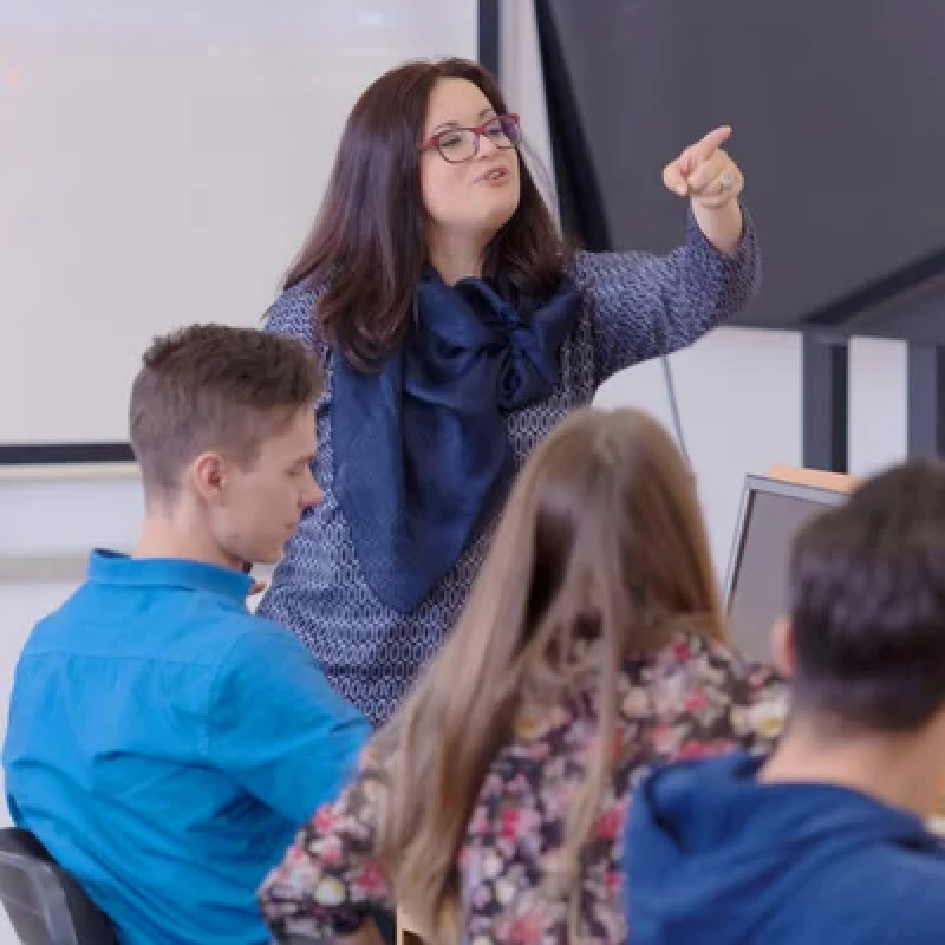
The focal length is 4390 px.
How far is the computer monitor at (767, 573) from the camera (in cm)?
473.0
